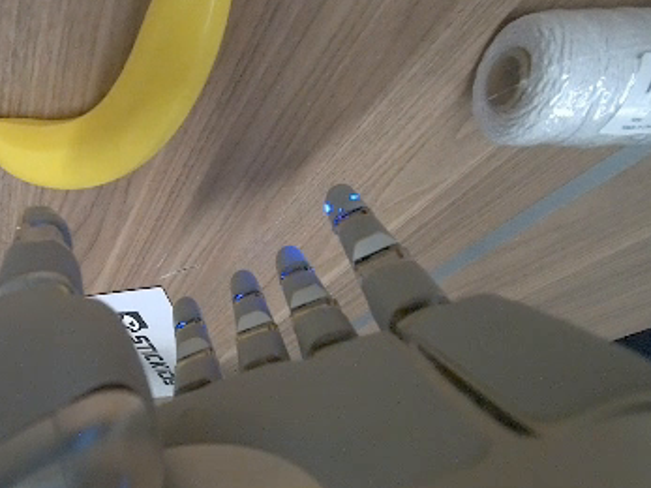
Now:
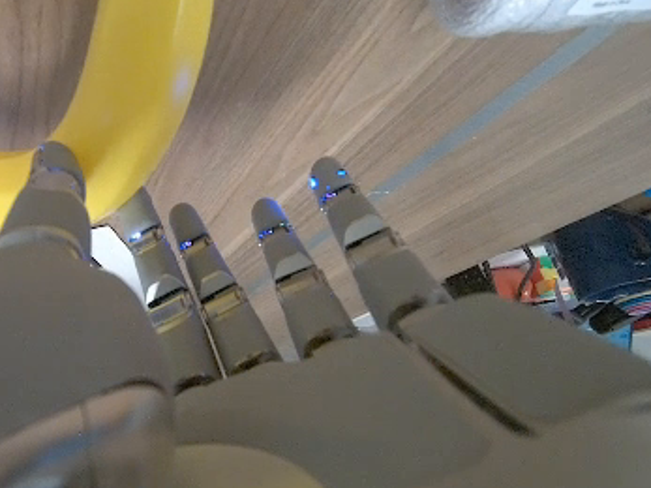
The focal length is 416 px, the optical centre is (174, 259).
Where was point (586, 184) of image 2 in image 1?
[638, 296]
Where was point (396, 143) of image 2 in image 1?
[441, 236]
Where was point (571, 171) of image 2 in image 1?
[620, 281]
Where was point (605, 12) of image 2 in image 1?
[633, 133]
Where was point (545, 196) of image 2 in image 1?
[594, 303]
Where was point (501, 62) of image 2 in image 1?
[542, 171]
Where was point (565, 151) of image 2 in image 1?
[612, 259]
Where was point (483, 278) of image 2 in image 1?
hidden
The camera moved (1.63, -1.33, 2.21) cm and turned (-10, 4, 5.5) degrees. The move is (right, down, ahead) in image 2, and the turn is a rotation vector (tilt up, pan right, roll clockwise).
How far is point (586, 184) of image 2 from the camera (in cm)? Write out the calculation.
Same point in image 1: (638, 296)
Lens distortion: small, but non-square pixels can throw off triangulation
Depth by eye: about 36.2 cm
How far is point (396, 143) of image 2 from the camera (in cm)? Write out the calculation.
Same point in image 1: (441, 236)
Lens distortion: small, but non-square pixels can throw off triangulation
Depth by eye: about 28.3 cm
